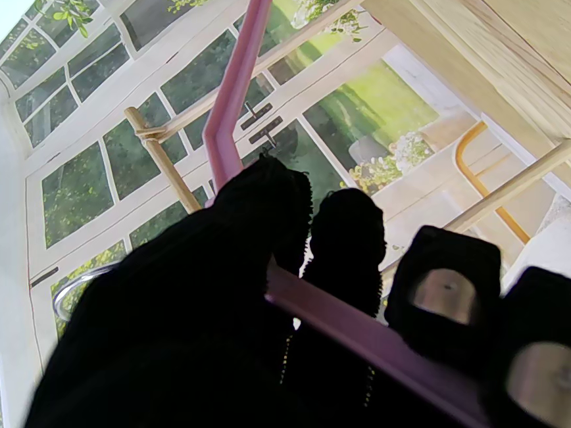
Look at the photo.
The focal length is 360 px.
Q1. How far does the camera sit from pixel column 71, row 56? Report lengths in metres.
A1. 0.894 metres

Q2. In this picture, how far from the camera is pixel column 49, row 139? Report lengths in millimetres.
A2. 820 millimetres

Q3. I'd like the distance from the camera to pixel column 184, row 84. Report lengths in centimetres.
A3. 75.3 centimetres

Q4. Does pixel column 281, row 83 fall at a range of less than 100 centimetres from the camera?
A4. Yes

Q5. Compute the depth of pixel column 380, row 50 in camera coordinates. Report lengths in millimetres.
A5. 629 millimetres

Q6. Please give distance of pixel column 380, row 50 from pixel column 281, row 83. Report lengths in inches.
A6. 7.3 inches

